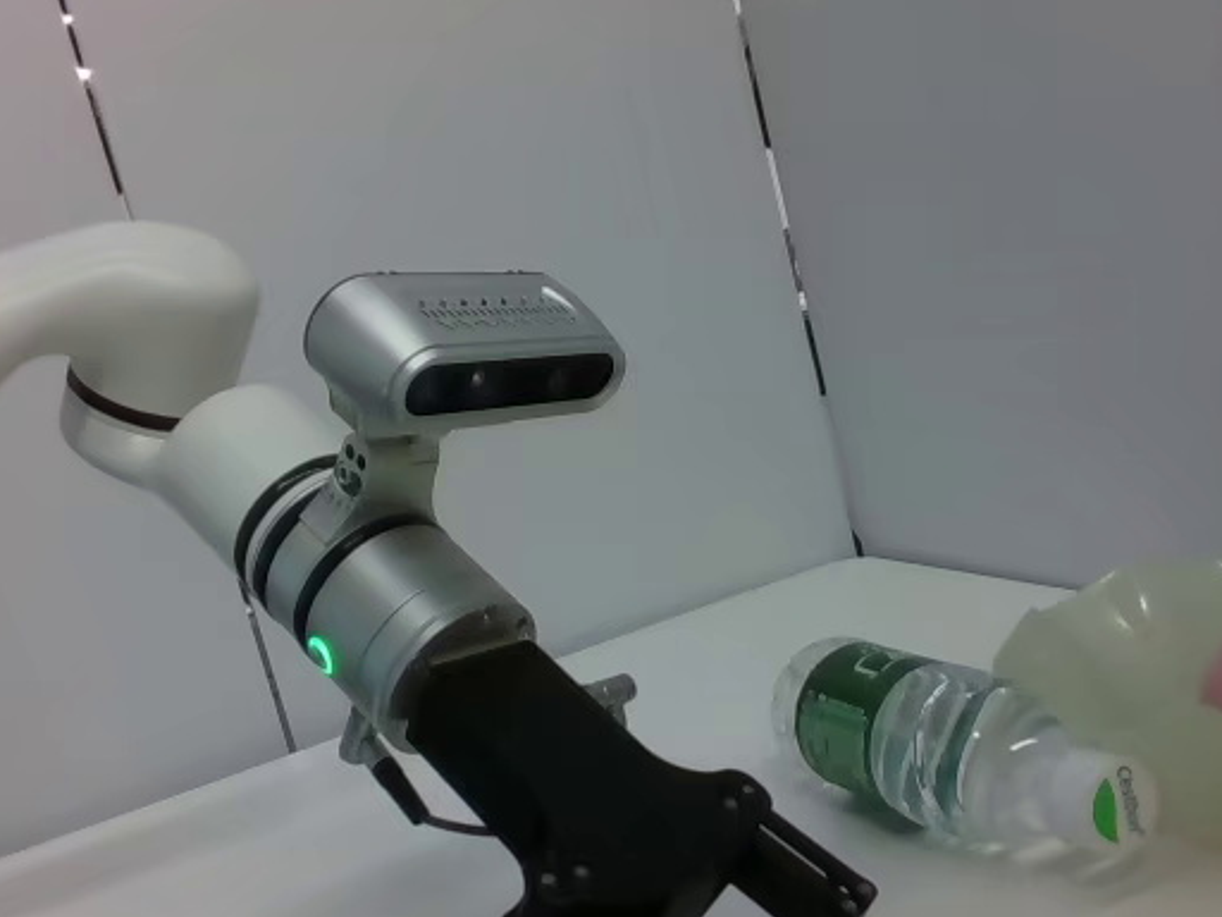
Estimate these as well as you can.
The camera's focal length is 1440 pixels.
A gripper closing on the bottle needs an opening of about 6 cm.
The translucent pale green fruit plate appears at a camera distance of 57 cm.
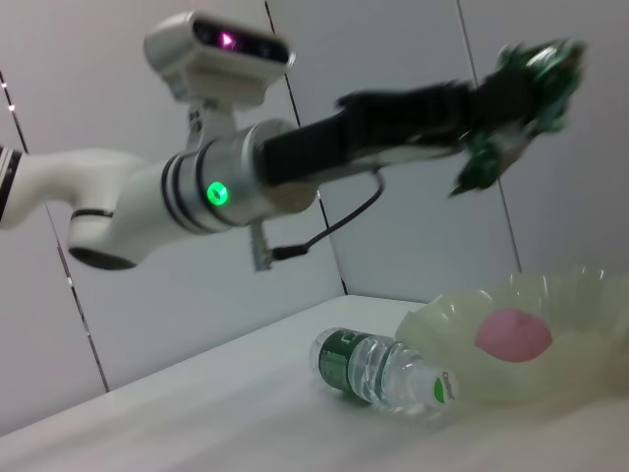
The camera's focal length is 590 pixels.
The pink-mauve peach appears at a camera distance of 52 cm.
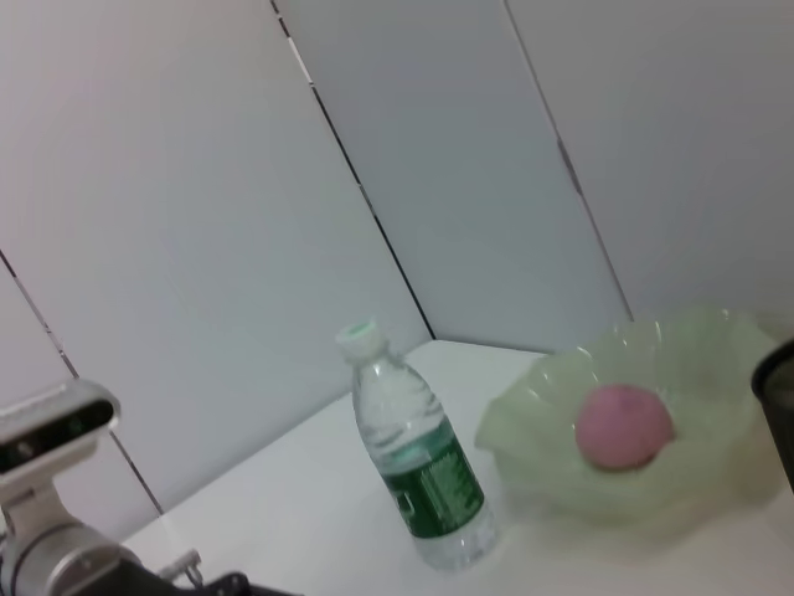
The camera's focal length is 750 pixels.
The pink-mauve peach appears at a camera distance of 52 cm.
